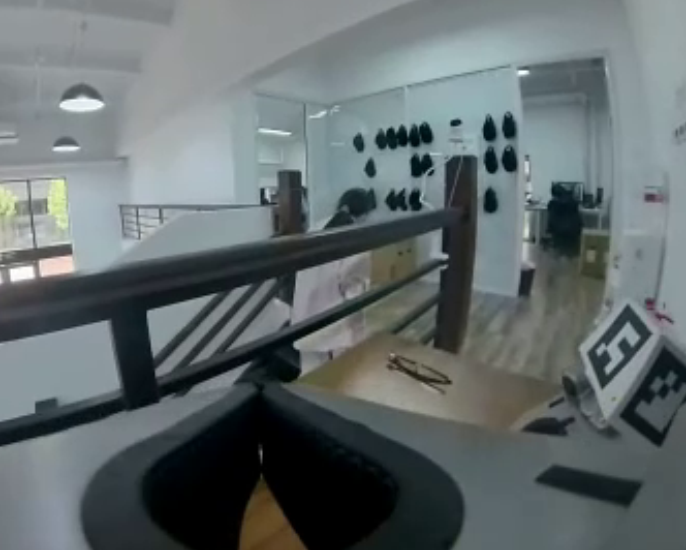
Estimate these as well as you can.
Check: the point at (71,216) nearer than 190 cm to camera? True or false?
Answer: false
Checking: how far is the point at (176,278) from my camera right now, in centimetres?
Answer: 46.7 cm
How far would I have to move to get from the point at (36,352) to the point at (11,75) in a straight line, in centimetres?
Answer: 474.4 cm
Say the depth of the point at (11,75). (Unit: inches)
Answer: 92.4 in
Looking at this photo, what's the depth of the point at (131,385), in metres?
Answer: 0.445 m
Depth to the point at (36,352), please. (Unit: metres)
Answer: 1.263 m
